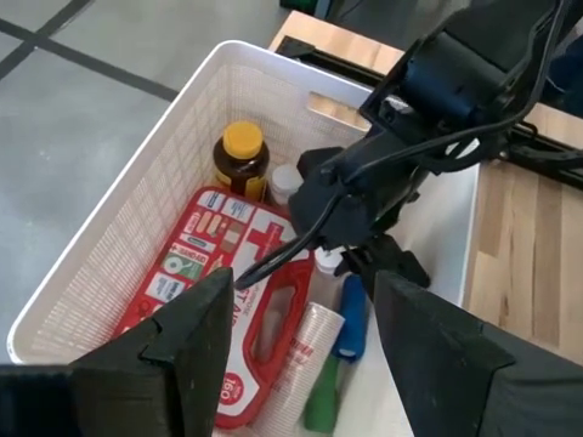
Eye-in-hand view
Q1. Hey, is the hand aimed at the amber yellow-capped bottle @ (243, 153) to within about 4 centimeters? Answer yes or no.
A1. no

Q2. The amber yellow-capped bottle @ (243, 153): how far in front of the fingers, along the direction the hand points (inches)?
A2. 14.1 inches

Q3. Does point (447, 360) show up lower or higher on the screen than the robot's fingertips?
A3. lower

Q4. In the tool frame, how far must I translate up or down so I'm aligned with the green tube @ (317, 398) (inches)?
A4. down 10.9 inches

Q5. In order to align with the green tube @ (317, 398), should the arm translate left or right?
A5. right

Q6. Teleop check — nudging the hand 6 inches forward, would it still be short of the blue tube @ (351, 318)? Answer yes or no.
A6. yes

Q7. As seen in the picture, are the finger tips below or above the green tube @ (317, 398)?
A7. above

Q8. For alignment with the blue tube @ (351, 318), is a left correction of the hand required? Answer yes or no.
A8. no

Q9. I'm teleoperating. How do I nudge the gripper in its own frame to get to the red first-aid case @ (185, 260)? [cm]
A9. left 10.8 centimeters, down 13.0 centimeters and forward 29.1 centimeters

